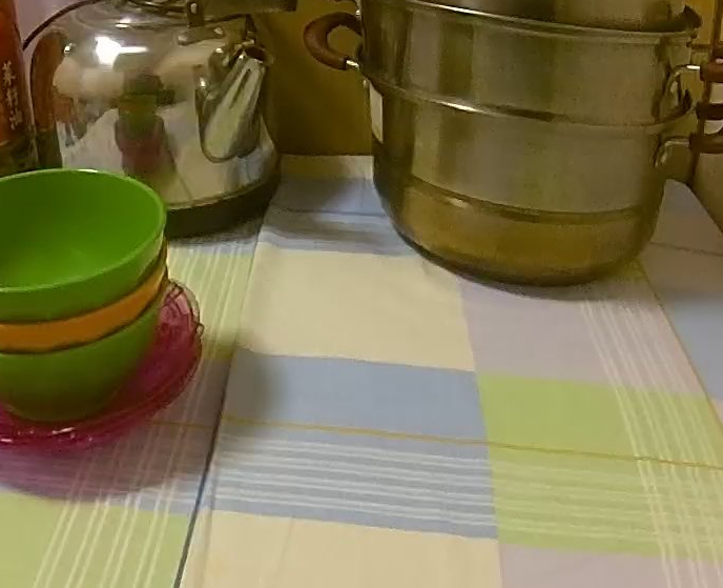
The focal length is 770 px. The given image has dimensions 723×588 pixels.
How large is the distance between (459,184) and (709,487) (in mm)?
284

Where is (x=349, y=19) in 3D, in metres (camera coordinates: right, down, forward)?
(-0.001, -0.263, 0.722)

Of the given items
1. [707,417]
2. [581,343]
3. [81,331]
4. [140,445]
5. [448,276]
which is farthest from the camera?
[448,276]

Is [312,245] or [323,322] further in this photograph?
[312,245]

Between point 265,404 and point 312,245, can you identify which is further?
point 312,245

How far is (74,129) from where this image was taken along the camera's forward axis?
65.1 centimetres

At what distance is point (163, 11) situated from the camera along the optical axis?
64.1cm

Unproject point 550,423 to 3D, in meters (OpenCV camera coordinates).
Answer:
(0.126, 0.080, 0.504)

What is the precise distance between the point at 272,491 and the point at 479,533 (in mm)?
123

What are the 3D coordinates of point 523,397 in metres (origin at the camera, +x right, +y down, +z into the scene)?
(0.112, 0.066, 0.527)

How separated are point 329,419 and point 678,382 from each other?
0.875 feet

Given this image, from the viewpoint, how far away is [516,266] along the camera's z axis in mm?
617

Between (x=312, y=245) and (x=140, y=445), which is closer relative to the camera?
(x=140, y=445)

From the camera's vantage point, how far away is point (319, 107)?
0.821 meters

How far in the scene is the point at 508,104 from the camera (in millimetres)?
554

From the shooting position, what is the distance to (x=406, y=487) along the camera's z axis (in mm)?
451

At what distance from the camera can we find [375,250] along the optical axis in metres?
0.680

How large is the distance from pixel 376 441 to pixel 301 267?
0.694 feet

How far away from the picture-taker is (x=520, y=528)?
0.428 meters

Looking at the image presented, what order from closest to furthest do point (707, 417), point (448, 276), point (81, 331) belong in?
point (81, 331), point (707, 417), point (448, 276)

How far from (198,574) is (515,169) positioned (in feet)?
1.200

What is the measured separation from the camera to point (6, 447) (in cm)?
41.9
